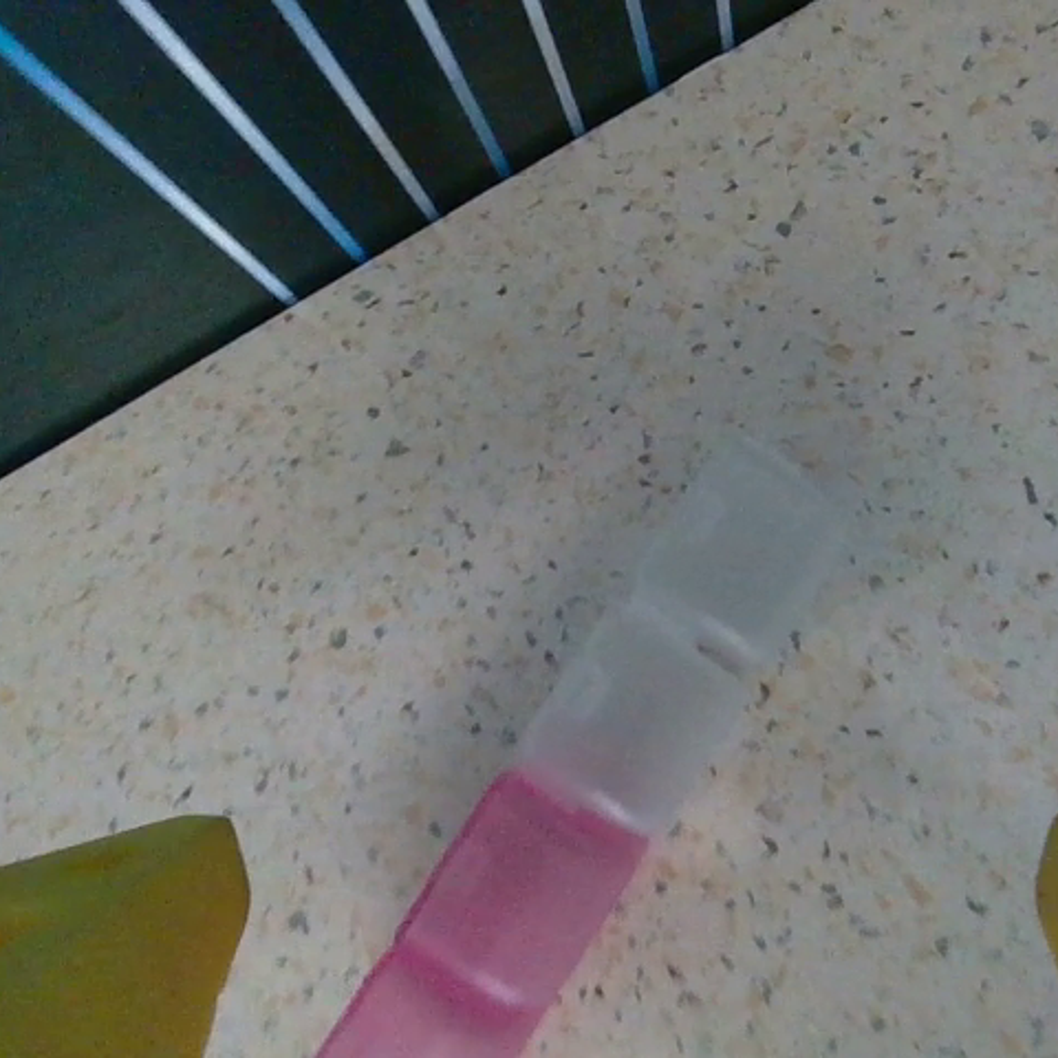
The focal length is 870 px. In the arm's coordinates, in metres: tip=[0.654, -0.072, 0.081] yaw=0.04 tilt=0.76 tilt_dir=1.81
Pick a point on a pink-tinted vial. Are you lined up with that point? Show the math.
Pink-tinted vial: pixel (580, 814)
Spot straight below the gripper: (701, 831)
Gap right in the picture ≈ -0.012 m
Gap up in the picture ≈ 0.003 m
Picture right, in the arm's axes = (cos(yaw), sin(yaw)) = (cos(0.04), sin(0.04)) = (0.999, 0.040)
Picture up, in the arm's axes = (-sin(yaw), cos(yaw)) = (-0.040, 0.999)
Move = gap right * picture right + gap up * picture up = -0.012 * (0.999, 0.040) + 0.003 * (-0.040, 0.999) = (-0.012, 0.003) m
Goal = tip + move = (0.654, -0.072) + (-0.012, 0.003) = (0.642, -0.069) m
Length of the move = sqrt((-0.012)^2 + 0.003^2) = 0.012 m
Lined up (within 0.02 m)? 0.012 < 0.02, so yes
